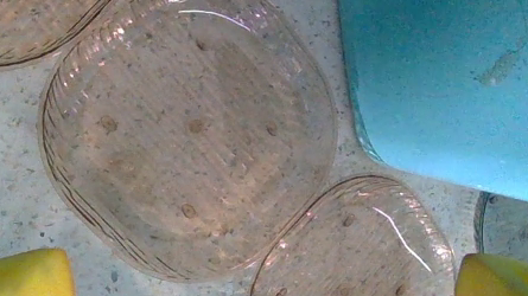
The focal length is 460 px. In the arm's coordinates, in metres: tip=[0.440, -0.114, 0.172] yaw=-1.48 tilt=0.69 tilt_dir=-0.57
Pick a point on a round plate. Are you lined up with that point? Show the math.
Round plate: pixel (189, 114)
Spot straight below the gripper: (123, 190)
Gap right in the picture ≈ 0.034 m
Gap up in the picture ≈ 0.040 m
Picture right, in the arm's axes = (cos(yaw), sin(yaw)) = (cos(-1.48), sin(-1.48)) = (0.091, -0.996)
Picture up, in the arm's axes = (-sin(yaw), cos(yaw)) = (0.996, 0.091)
Move = gap right × picture right + gap up × picture up = 0.034 × (0.091, -0.996) + 0.040 × (0.996, 0.091) = (0.043, -0.030) m
Goal = tip + move = (0.440, -0.114) + (0.043, -0.030) = (0.483, -0.144) m
Distance to move = √(0.043² + (-0.030)²) = 0.052 m
Lined up (within 0.02 m)? 0.052 ≥ 0.02, so no
